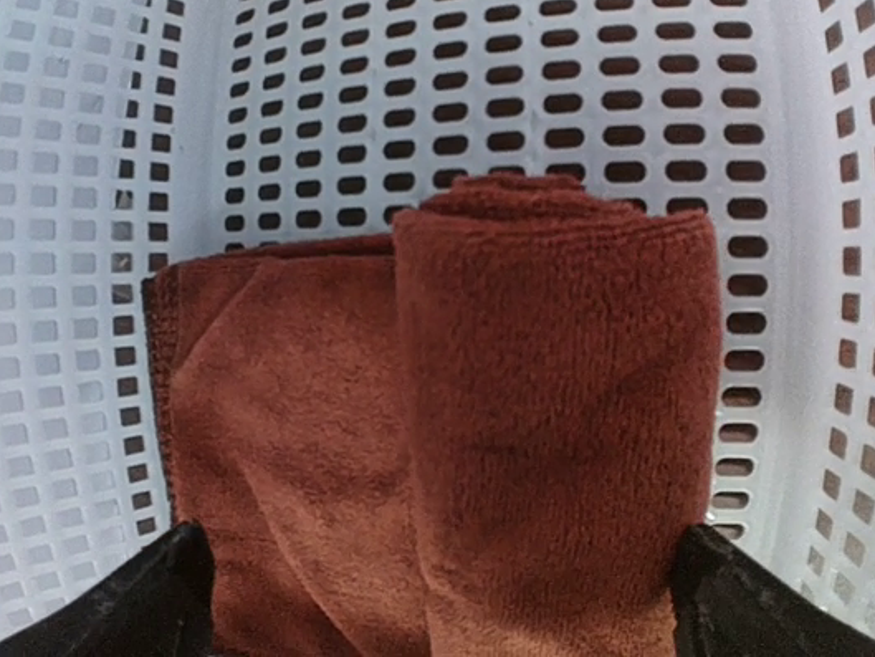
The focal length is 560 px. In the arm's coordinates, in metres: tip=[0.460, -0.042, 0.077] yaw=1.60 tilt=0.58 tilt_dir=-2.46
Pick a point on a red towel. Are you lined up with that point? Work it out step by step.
Red towel: pixel (439, 432)
Going straight down, the gripper lands at: (460, 543)
Error right in the picture ~ -0.005 m
Error up in the picture ~ 0.023 m
Picture right, in the arm's axes = (cos(yaw), sin(yaw)) = (cos(1.60), sin(1.60)) = (-0.029, 1.000)
Picture up, in the arm's axes = (-sin(yaw), cos(yaw)) = (-1.000, -0.029)
Move = error right * picture right + error up * picture up = -0.005 * (-0.029, 1.000) + 0.023 * (-1.000, -0.029) = (-0.023, -0.006) m
New position = tip + move = (0.460, -0.042) + (-0.023, -0.006) = (0.437, -0.048) m
Length of the move = sqrt((-0.023)**2 + (-0.006)**2) = 0.024 m
Lined up (within 0.02 m)? 0.024 >= 0.02, so no
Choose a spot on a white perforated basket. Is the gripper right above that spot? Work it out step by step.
White perforated basket: pixel (177, 62)
Going straight down, the gripper lands at: (460, 543)
Error right in the picture ~ -0.125 m
Error up in the picture ~ 0.136 m
Picture right, in the arm's axes = (cos(yaw), sin(yaw)) = (cos(1.60), sin(1.60)) = (-0.029, 1.000)
Picture up, in the arm's axes = (-sin(yaw), cos(yaw)) = (-1.000, -0.029)
Move = error right * picture right + error up * picture up = -0.125 * (-0.029, 1.000) + 0.136 * (-1.000, -0.029) = (-0.132, -0.129) m
New position = tip + move = (0.460, -0.042) + (-0.132, -0.129) = (0.328, -0.171) m
Length of the move = sqrt((-0.132)**2 + (-0.129)**2) = 0.185 m
Lined up (within 0.02 m)? 0.185 >= 0.02, so no
